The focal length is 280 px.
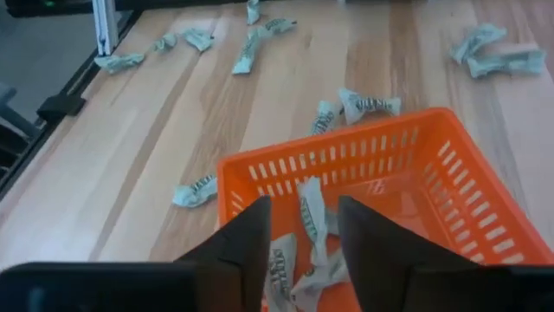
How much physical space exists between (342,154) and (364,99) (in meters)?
0.081

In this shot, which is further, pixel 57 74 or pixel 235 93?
pixel 57 74

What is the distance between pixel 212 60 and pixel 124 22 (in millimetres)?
189

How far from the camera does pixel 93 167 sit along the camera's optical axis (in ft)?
0.906

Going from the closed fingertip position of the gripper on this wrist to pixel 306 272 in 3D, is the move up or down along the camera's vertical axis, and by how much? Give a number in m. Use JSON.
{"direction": "down", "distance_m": 0.056}

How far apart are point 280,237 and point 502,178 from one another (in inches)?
6.53

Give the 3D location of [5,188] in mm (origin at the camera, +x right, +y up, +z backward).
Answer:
(-274, -30, -281)

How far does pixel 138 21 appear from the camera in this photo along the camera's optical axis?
420mm

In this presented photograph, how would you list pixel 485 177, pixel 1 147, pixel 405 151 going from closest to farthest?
pixel 485 177
pixel 405 151
pixel 1 147

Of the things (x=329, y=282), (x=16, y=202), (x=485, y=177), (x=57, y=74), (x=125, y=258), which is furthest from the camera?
(x=57, y=74)

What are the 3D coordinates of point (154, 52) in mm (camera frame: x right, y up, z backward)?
(-163, 138, -366)

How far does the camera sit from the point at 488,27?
273 mm

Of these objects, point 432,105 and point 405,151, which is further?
point 432,105

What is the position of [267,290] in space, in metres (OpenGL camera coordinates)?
(-0.007, -0.083, -0.176)

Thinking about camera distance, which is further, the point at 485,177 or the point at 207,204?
the point at 207,204

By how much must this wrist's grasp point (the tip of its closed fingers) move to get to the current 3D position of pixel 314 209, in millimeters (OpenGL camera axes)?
(13, -15, -75)

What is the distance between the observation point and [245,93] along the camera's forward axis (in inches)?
11.64

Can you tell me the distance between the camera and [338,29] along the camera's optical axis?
12.91 inches

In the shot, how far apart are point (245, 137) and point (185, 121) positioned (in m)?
0.071

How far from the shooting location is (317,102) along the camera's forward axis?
10.69 inches

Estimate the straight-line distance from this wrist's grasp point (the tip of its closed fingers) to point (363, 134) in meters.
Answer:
0.091

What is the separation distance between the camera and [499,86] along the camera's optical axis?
24.5 cm

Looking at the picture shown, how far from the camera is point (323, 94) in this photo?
275 mm

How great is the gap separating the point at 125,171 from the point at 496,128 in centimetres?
32.4

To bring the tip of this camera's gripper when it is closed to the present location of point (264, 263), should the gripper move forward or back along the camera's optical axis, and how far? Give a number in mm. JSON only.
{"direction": "back", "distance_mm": 22}

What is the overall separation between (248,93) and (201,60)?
0.092m

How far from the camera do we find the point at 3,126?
33.2 cm
